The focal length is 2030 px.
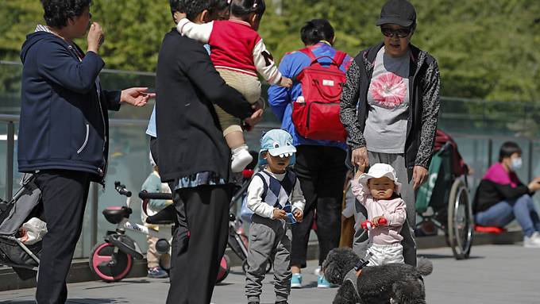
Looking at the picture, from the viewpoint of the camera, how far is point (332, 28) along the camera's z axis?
16.6 meters

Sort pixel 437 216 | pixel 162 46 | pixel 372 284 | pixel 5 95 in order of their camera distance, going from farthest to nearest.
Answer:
1. pixel 5 95
2. pixel 437 216
3. pixel 372 284
4. pixel 162 46

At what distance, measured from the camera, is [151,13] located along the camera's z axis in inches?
1480

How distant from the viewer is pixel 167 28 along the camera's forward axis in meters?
37.9

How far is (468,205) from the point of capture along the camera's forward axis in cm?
2201

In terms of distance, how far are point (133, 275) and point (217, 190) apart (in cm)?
734

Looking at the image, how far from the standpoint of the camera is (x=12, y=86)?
27491 mm

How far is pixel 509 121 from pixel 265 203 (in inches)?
672

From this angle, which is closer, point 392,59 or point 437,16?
point 392,59

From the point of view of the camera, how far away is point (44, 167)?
10.9 metres

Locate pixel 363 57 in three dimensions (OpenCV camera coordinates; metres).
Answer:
(0.60, -0.61, 13.02)

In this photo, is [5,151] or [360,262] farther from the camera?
[5,151]

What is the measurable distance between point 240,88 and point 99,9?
29.0 m

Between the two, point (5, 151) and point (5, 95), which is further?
point (5, 95)

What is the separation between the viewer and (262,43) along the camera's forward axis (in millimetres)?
10239

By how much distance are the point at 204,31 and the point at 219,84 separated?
21.9 inches

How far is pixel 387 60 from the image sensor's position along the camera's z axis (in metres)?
12.9

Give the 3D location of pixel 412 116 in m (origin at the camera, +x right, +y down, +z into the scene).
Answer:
(0.89, -0.22, 12.70)

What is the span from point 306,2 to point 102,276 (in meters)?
27.1

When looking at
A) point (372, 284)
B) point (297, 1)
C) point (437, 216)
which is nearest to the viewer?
point (372, 284)

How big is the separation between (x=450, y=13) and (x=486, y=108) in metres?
17.7

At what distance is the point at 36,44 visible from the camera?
11067 mm

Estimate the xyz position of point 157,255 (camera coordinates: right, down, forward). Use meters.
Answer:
(-0.95, 0.87, 17.09)
